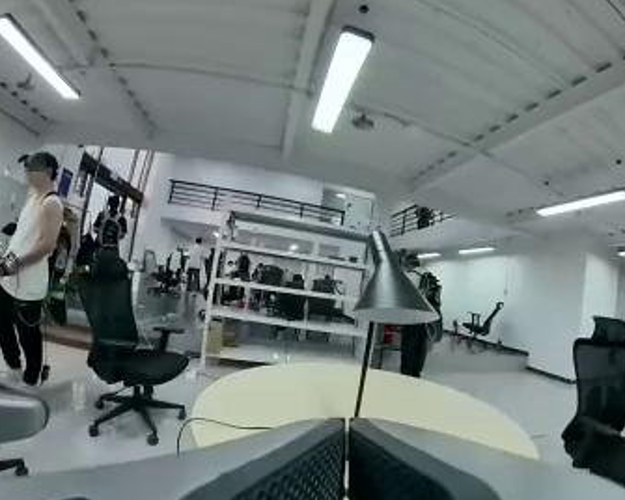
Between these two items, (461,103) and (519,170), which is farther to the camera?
(519,170)

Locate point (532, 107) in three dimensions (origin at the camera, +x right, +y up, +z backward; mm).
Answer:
(1962, 1371, -2019)

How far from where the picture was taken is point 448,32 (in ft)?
5.366

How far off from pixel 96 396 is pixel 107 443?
2.348ft

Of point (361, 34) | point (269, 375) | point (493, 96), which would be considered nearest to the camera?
point (269, 375)

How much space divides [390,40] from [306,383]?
7.764 ft

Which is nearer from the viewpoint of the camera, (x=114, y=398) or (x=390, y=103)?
(x=114, y=398)

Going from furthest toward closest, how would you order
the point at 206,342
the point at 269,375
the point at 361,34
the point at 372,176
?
the point at 372,176, the point at 206,342, the point at 361,34, the point at 269,375

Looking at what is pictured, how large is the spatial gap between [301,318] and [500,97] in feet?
11.485

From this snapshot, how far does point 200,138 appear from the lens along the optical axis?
13.235 ft

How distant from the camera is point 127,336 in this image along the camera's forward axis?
6.325 ft

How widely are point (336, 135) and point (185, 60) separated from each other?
190.4 cm

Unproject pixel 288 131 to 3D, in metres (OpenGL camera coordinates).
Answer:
(-0.296, 1.366, -3.189)

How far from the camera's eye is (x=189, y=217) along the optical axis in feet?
21.244

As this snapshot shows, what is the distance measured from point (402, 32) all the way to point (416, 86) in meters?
0.624

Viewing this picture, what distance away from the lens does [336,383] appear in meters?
1.103

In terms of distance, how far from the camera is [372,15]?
5.523ft

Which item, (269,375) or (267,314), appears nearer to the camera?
(269,375)

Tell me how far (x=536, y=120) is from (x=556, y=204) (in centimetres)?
154.6

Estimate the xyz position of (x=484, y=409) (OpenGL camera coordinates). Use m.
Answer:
(0.668, -0.627, -0.887)

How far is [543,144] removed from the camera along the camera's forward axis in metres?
2.450

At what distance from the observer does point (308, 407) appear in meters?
0.839

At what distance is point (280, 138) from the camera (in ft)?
12.694
